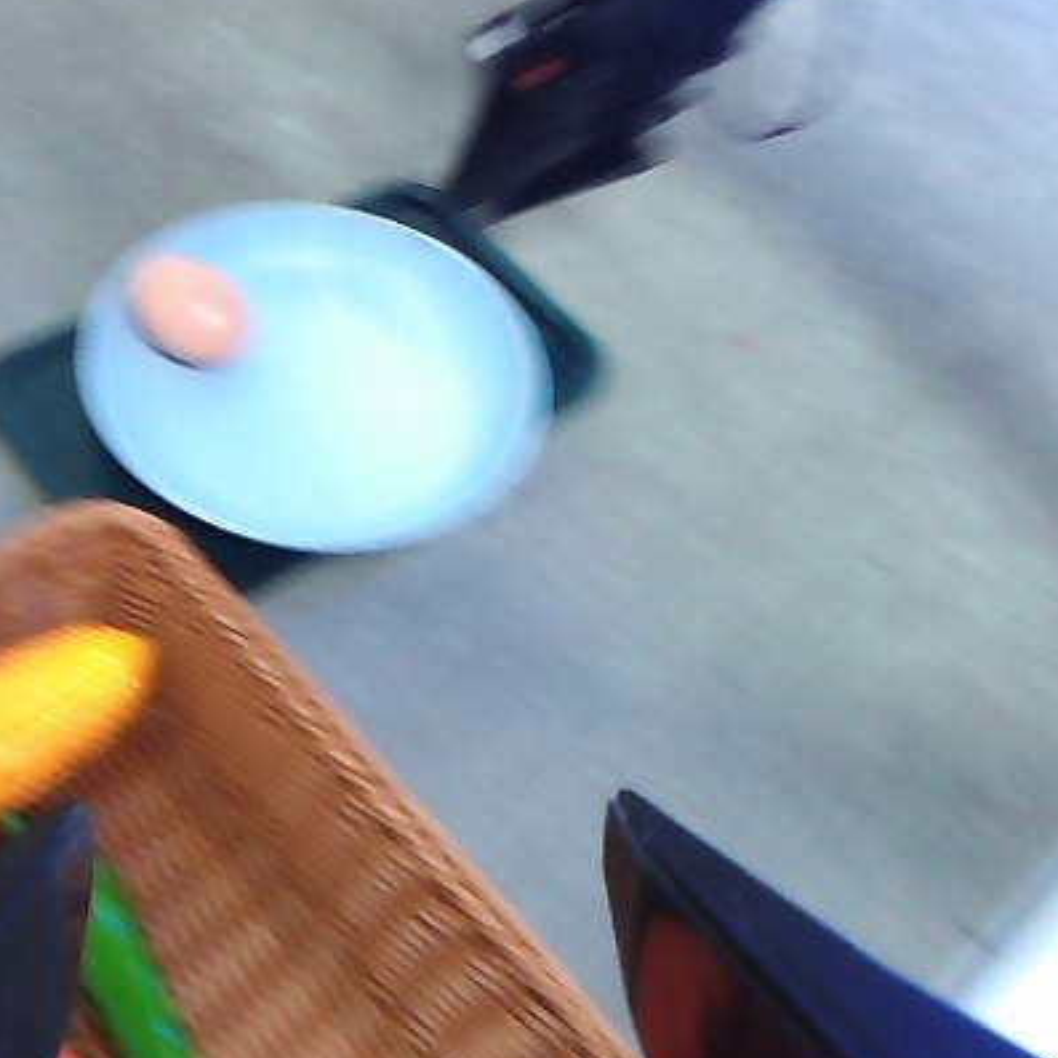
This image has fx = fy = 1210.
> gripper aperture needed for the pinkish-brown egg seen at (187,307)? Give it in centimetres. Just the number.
5.9
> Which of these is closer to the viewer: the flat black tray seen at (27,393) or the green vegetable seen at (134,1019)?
green vegetable
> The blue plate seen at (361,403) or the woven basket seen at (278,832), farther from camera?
blue plate
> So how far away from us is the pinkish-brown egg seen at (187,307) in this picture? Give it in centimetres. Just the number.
54.7
